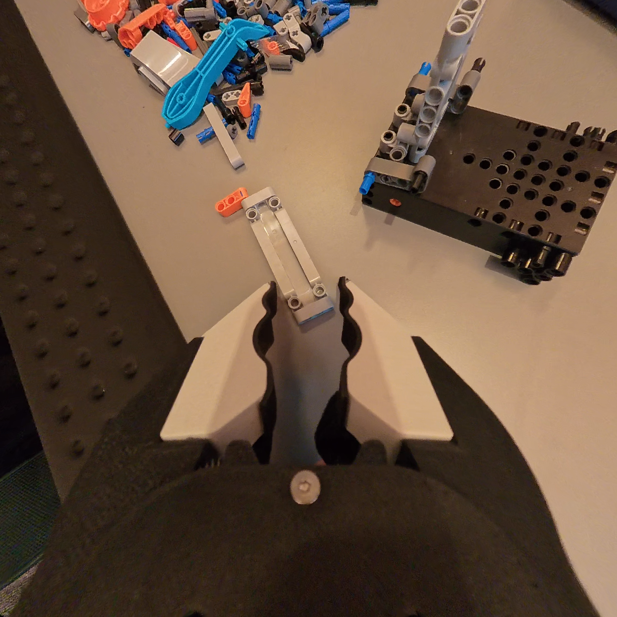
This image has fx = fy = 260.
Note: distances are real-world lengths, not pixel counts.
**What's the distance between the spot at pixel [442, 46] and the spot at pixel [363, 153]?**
8.4 cm

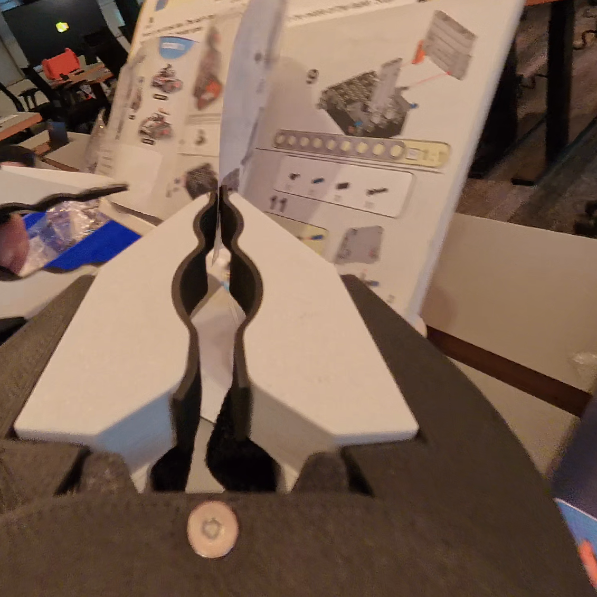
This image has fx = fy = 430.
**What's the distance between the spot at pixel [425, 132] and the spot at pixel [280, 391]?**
13.3 cm

